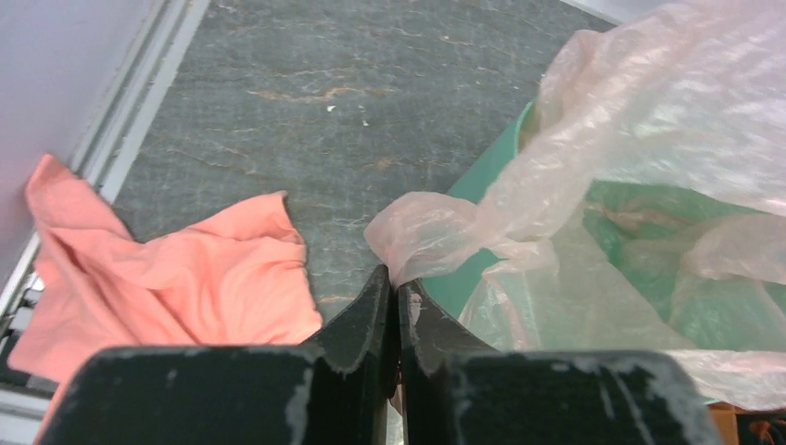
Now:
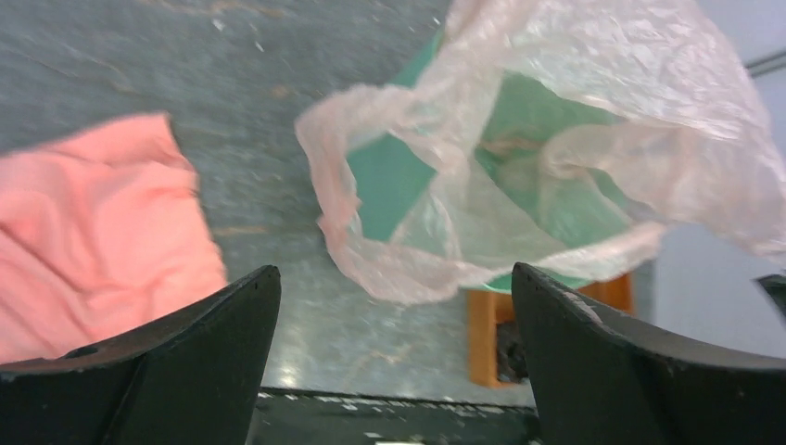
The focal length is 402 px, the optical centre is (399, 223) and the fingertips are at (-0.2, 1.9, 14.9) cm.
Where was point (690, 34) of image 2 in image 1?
out of view
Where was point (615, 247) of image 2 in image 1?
[768, 361]
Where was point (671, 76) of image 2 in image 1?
out of view
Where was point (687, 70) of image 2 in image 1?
out of view
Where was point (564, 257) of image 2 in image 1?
[680, 356]
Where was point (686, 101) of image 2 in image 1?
out of view
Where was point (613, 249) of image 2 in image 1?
[763, 363]
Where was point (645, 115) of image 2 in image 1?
out of view
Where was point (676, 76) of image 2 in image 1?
out of view
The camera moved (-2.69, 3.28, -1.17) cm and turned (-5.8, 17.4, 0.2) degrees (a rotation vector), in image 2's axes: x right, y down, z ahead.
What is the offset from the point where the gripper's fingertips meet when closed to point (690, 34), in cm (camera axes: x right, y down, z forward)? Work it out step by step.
In image 1: out of view, so can't triangulate
Depth by eye ≈ 24.5 cm
Right of the camera ≈ 18.0 cm
Down from the camera ≈ -11.7 cm
Offset = (right, down, depth) - fingertips = (18.0, -11.7, 24.5) - (-0.2, 1.9, 14.9) = (18.2, -13.6, 9.6) cm
Would the fingertips close on that exact spot? no
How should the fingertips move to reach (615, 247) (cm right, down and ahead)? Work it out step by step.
In image 1: (768, 361)
Lens distortion: small
Corrected for the turn = (768, 361) rotated by (5.8, -17.4, -0.2) degrees = (582, 295)
Parallax in y = 295 - 247 = 48 px
Pixels from centre = 295 - 223 = 72 px
Depth = (focal length · move down - pixels from centre · move ahead) / parallax = (402 · 3.28 - 72 · (-1.17)) / 48 = (1318.56 - (-84.24)) / 48 = 1402.8 / 48 = 29.2 cm
Right of the camera ≈ 15.9 cm
Down from the camera ≈ 1.7 cm
Offset = (right, down, depth) - fingertips = (15.9, 1.7, 29.2) - (-0.2, 1.9, 14.9) = (16.1, -0.2, 14.3) cm
Would the fingertips close on that exact spot? no
